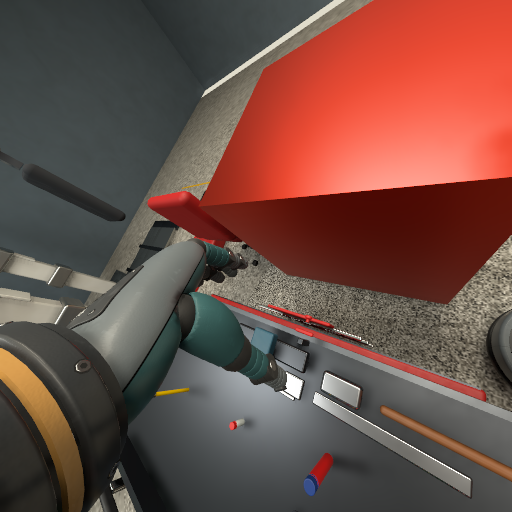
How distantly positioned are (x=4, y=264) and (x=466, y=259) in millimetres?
4130

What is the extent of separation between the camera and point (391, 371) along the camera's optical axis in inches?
17.13

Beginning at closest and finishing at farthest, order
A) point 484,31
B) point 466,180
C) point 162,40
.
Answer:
point 466,180, point 484,31, point 162,40

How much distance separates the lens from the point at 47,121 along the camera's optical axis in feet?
11.043

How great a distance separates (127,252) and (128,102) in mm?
3339

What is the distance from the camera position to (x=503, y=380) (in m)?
0.852

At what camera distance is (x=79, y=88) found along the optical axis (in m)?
3.629

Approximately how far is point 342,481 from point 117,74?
21.060 feet

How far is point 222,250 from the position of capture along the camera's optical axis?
16.8cm

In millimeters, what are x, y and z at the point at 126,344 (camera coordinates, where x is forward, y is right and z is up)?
(65, -43, -30)

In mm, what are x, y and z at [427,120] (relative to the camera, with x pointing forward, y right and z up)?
(470, 419, 331)

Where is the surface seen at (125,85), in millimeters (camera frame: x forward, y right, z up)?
(4167, -2825, 3691)

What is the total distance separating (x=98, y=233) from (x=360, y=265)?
4984 mm

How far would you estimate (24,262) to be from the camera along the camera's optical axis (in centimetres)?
251.8

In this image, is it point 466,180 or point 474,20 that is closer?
point 466,180

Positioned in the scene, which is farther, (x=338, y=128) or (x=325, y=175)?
(x=338, y=128)

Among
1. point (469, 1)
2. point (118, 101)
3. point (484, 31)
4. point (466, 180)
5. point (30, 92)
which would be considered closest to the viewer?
point (466, 180)

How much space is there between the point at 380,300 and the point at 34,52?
607.5 centimetres

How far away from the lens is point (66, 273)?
9.145 ft

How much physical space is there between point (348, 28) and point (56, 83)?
5.122 metres

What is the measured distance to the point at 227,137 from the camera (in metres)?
3.476

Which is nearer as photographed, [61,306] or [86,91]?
[61,306]

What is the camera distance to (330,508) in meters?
0.409
